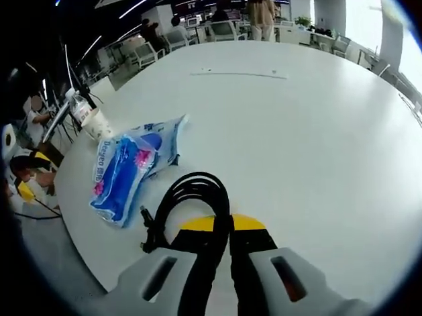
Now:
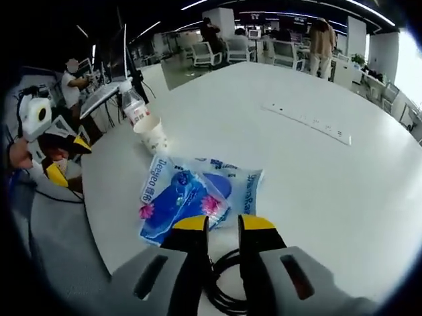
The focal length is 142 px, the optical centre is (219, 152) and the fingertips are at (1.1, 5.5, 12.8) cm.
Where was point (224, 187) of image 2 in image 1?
[155, 140]
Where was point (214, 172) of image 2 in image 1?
[147, 133]
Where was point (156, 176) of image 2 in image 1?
[103, 156]
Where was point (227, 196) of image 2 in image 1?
[158, 147]
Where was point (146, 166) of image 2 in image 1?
[95, 153]
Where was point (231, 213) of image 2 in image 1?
[161, 160]
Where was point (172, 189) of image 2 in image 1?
[115, 159]
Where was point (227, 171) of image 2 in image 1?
[156, 128]
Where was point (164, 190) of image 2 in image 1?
[109, 164]
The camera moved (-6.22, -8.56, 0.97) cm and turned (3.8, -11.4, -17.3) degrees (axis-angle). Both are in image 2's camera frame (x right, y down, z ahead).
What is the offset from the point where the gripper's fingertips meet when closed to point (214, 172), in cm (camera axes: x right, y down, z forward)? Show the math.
Same point in image 1: (147, 133)
Lens distortion: too large to triangulate
Depth by eye ≈ 25.6 cm
Right of the camera ≈ -0.9 cm
Down from the camera ≈ 3.8 cm
Offset = (right, down, depth) - fingertips = (-0.9, 3.8, 25.6) - (1.1, 5.5, 12.8) = (-2.0, -1.7, 12.8) cm
Would closing now pinch that exact spot? no
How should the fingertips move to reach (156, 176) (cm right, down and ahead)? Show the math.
Same point in image 1: (103, 156)
Lens distortion: too large to triangulate
Depth by eye ≈ 25.0 cm
Right of the camera ≈ -12.0 cm
Down from the camera ≈ 4.7 cm
Offset = (right, down, depth) - fingertips = (-12.0, 4.7, 25.0) - (1.1, 5.5, 12.8) = (-13.1, -0.8, 12.2) cm
Would closing now pinch that exact spot? no
